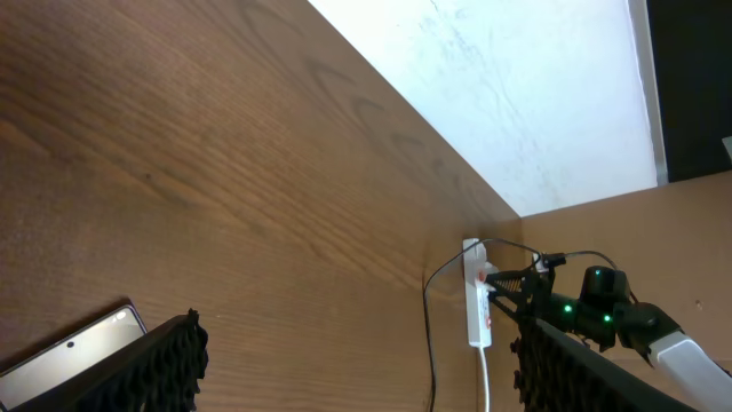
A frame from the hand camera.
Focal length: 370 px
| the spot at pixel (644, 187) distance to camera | 97.8 centimetres. |
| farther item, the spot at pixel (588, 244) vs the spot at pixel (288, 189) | The spot at pixel (588, 244). |
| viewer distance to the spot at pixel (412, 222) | 62.3 centimetres. |
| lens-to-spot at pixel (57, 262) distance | 24.0 centimetres. |
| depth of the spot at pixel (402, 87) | 67.8 centimetres. |
